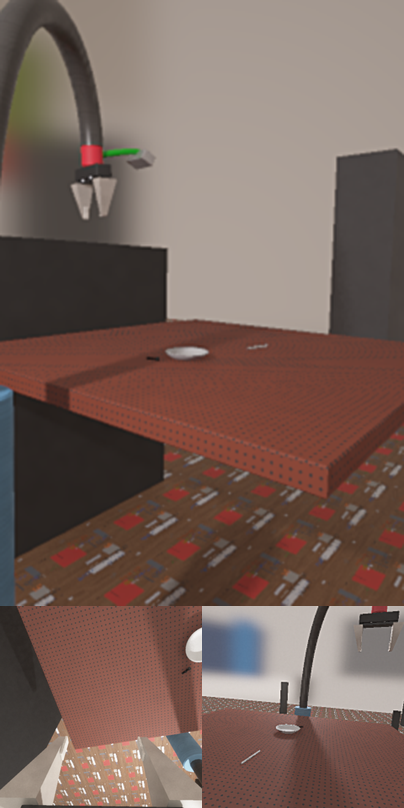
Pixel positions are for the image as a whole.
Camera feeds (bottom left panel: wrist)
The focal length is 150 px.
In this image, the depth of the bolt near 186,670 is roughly 38cm.
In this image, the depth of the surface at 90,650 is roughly 37cm.
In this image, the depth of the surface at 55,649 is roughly 37cm.
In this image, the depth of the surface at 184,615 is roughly 33cm.
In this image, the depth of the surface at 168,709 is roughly 44cm.
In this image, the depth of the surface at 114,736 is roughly 49cm.
